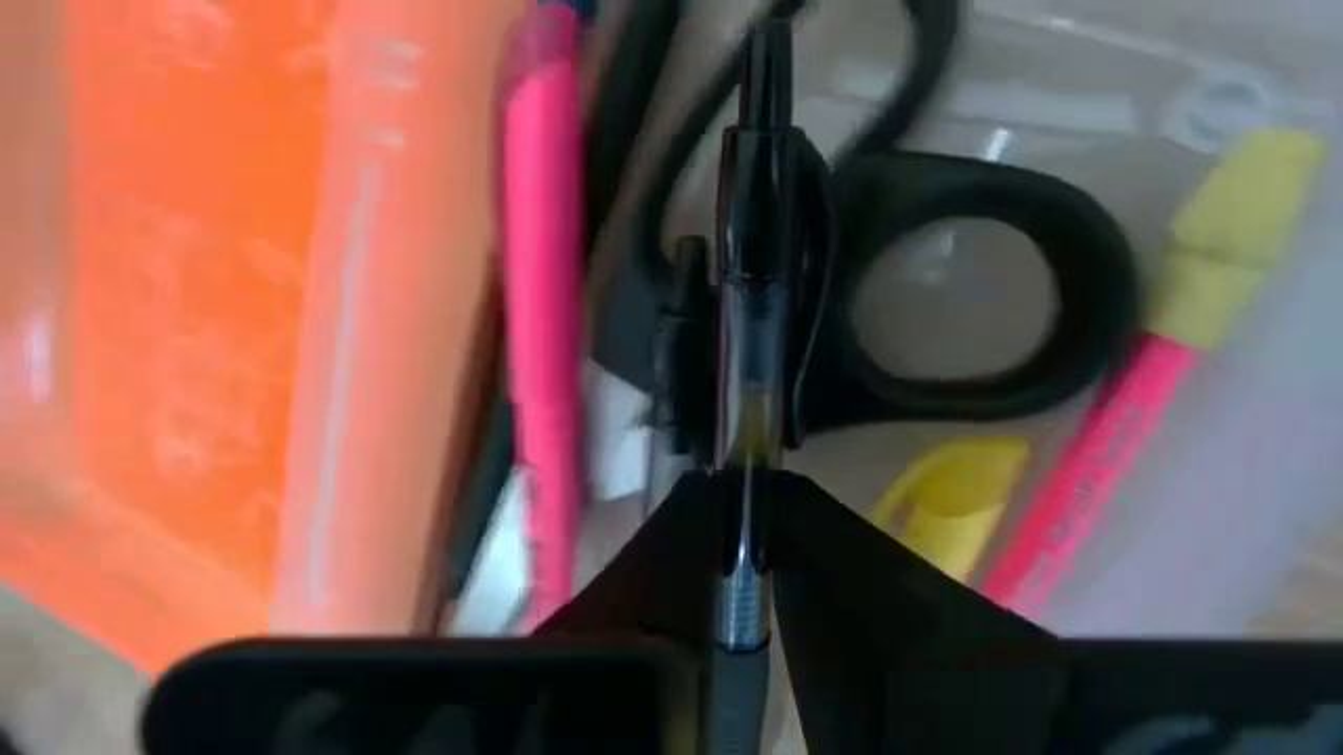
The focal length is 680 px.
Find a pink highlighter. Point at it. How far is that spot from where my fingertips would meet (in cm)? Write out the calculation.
Where the fingertips would meet: at (741, 495), depth ≈ 10.9 cm
Pink highlighter: at (542, 105), depth ≈ 10.3 cm
Ahead = object depth − fingertip depth = 10.3 − 10.9 = -0.6 cm
Right of the fingertips ≈ -3.1 cm
Down from the fingertips ≈ -6.0 cm
Straight-line distance = √(ahead² + right² + down²) = √((-0.6)² + (-3.1)² + (-6.0)²) = 6.8 cm
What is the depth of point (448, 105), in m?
0.129
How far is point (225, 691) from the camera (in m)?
0.035
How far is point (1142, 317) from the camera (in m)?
0.080
